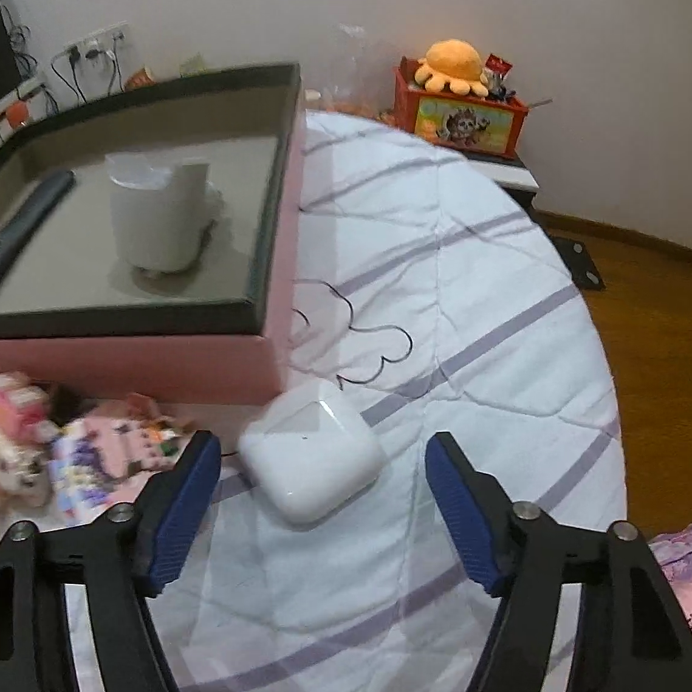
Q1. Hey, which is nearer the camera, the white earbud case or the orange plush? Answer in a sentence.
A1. That's the white earbud case.

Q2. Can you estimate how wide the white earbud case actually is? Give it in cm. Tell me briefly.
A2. 4.1 cm, roughly.

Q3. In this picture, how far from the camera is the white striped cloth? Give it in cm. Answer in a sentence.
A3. It's roughly 17.7 cm from the lens.

